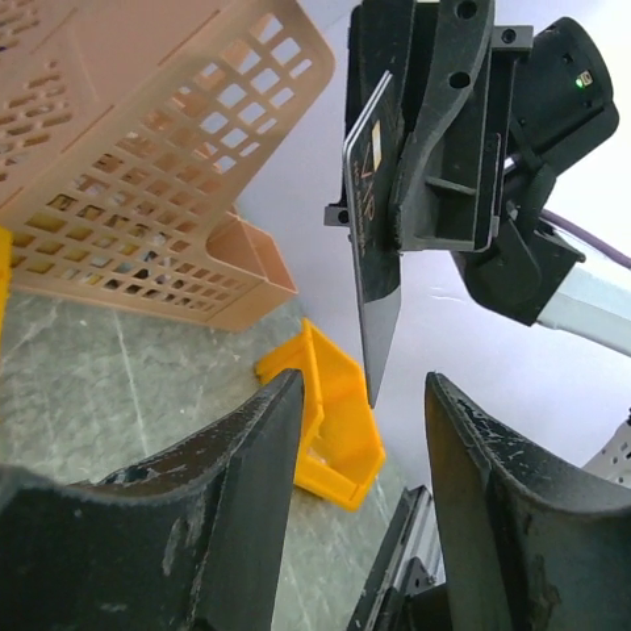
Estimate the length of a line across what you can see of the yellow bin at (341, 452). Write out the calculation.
Actual size ~ 19.6 cm
Edges: (296, 336), (357, 509)
Size in pixels = sqrt((357 - 296)**2 + (509 - 336)**2) = 183 px
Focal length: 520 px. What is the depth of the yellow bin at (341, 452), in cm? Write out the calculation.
Depth = focal length * actual size / size in pixels = 520 * 19.6 / 183 = 55.7 cm
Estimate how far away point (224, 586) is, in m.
0.080
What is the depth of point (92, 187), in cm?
32.1
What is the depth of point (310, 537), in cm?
50.7
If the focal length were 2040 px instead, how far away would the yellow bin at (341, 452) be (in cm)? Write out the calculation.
Depth = focal length * actual size / size in pixels = 2040 * 19.6 / 183 = 218.5 cm
